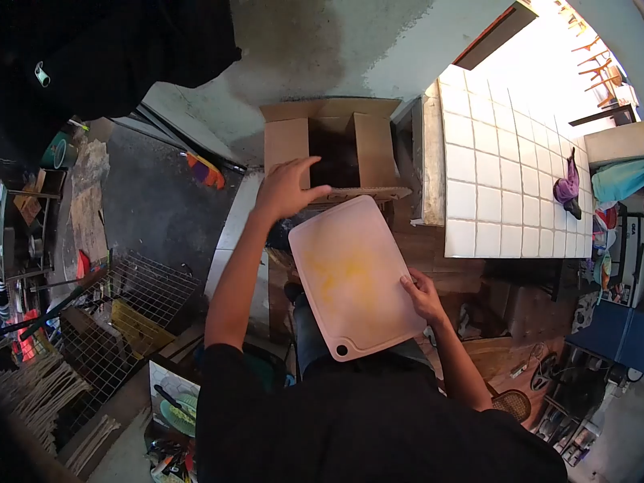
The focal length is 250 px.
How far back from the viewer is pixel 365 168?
1.961 ft

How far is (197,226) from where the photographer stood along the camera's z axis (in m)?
1.35

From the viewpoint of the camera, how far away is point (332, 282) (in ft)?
1.86

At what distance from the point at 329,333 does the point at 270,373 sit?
0.66m

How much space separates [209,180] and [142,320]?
86.8 centimetres

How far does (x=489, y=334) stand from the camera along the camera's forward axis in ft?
4.09

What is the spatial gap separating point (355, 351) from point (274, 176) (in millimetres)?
418

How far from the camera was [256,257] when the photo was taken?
40.9 cm

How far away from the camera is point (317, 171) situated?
2.666 feet

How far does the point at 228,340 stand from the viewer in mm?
351

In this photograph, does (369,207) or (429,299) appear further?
(369,207)

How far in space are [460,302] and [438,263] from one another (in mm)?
406

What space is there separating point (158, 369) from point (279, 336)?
89.0 cm

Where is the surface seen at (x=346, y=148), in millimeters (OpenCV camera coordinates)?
(76, -309, 783)

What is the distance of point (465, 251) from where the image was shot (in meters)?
0.47

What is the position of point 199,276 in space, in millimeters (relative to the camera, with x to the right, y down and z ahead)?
(-737, 209, 1353)

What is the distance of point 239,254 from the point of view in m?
0.39

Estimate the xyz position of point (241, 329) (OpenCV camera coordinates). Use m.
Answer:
(-0.134, 0.144, 0.376)

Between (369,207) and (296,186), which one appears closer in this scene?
(296,186)

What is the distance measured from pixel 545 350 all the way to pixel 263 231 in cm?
299.0
